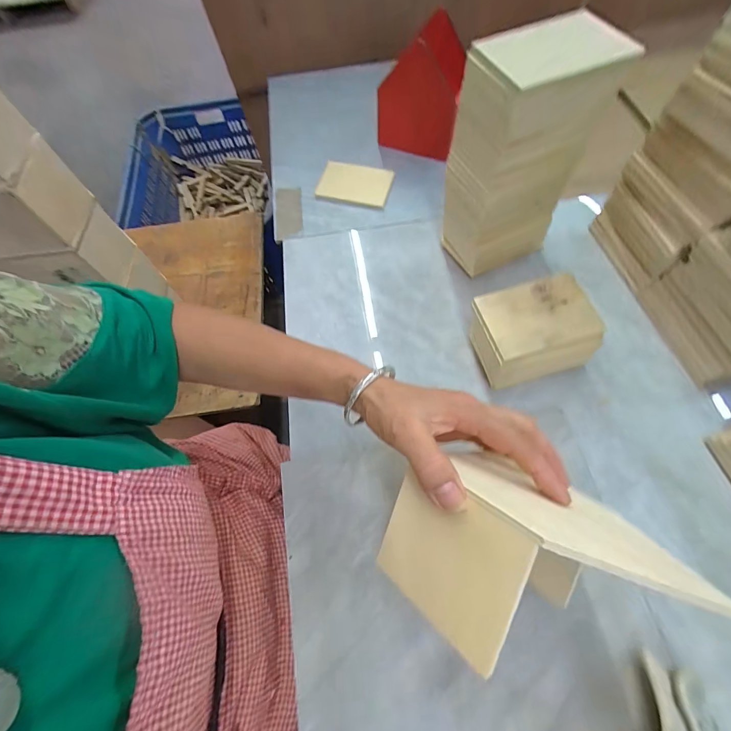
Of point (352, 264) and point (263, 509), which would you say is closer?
point (263, 509)

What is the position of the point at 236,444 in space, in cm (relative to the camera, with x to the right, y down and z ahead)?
(-15.5, 9.3, 43.3)

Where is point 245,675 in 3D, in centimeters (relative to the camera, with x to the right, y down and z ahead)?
(-9.8, 25.2, 30.3)

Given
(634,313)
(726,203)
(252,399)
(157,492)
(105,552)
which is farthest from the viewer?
(252,399)

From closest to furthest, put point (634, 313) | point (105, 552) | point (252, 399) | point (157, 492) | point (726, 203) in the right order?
point (105, 552)
point (157, 492)
point (726, 203)
point (634, 313)
point (252, 399)

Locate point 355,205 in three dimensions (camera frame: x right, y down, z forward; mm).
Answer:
(-15, -241, 526)

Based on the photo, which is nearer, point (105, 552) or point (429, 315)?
point (105, 552)

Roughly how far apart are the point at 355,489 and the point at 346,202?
405 millimetres

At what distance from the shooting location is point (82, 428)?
22.5cm

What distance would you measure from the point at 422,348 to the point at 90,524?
341mm

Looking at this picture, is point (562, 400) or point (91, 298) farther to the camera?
point (562, 400)

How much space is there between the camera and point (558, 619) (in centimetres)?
31.3

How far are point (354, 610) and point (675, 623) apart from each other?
27.0 cm

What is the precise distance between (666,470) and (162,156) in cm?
163.5

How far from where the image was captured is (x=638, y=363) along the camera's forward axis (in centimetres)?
40.6

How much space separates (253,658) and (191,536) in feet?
0.477

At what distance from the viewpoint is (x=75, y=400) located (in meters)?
0.210

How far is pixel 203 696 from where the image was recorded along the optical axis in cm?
23.2

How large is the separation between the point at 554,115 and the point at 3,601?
1.504 ft

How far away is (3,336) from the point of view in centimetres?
18.0

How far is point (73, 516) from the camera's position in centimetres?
18.8

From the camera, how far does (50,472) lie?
0.182m

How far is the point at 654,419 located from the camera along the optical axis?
38.2 cm
